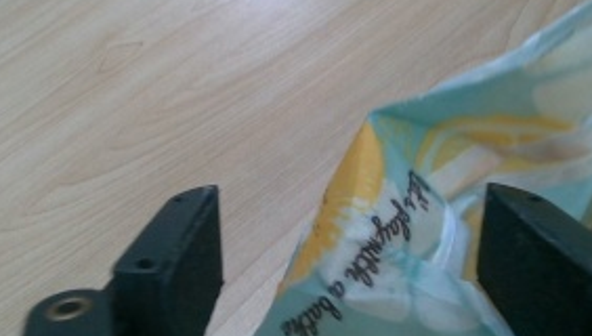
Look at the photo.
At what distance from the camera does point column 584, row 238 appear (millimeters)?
Depth: 73 millimeters.
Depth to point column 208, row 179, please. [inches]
About 9.0 inches.
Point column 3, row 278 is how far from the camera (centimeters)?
The depth is 21.3 centimeters.
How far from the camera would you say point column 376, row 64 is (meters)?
Its depth is about 0.257 meters.
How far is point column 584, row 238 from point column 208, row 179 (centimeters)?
Roughly 18.1 centimeters.
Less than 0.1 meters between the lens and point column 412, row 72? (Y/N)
N
